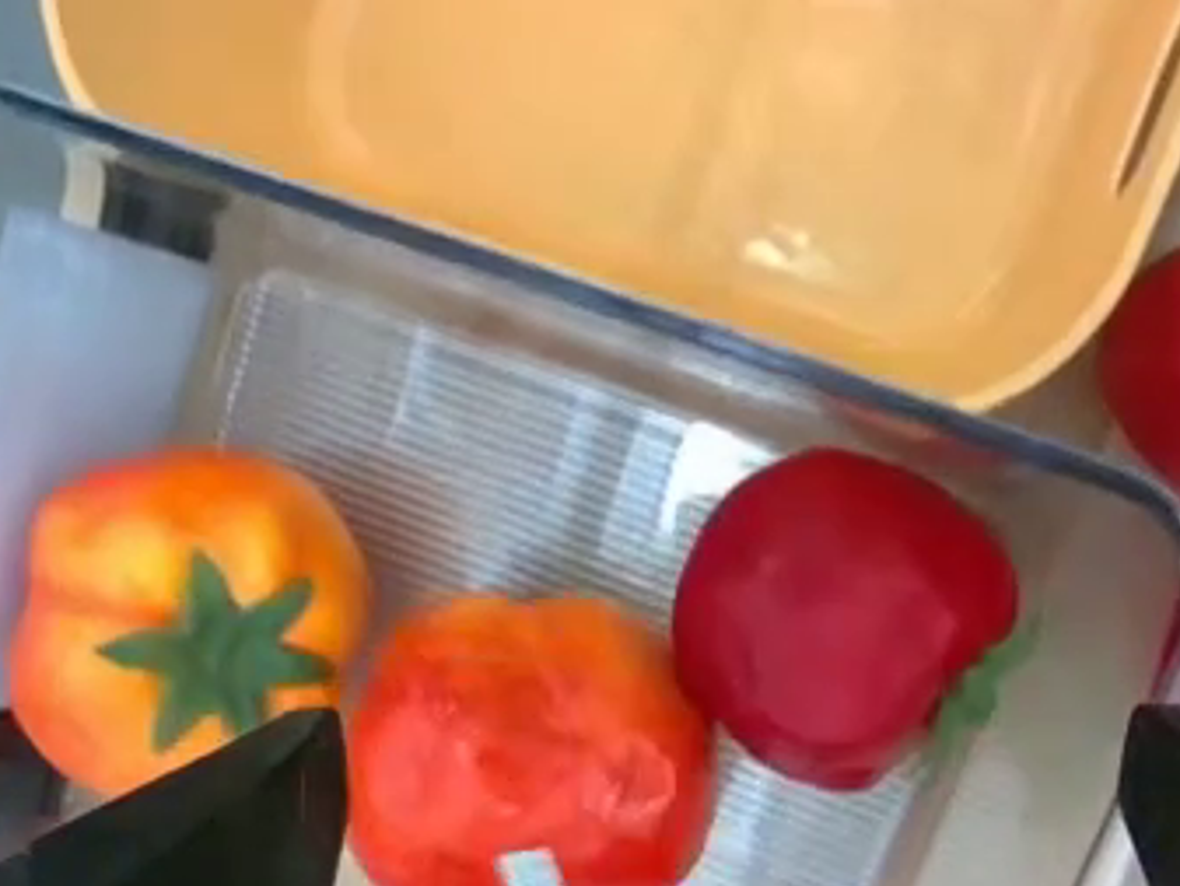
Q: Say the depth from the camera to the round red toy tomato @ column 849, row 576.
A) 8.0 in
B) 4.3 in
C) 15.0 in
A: A
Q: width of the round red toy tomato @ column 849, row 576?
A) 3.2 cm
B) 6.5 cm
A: B
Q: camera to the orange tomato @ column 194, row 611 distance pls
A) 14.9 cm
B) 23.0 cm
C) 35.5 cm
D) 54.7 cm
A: B
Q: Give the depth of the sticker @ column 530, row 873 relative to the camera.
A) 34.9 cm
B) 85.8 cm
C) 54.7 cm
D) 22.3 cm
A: D
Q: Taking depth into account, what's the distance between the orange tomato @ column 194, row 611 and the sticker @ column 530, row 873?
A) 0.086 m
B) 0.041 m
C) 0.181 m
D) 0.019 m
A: A
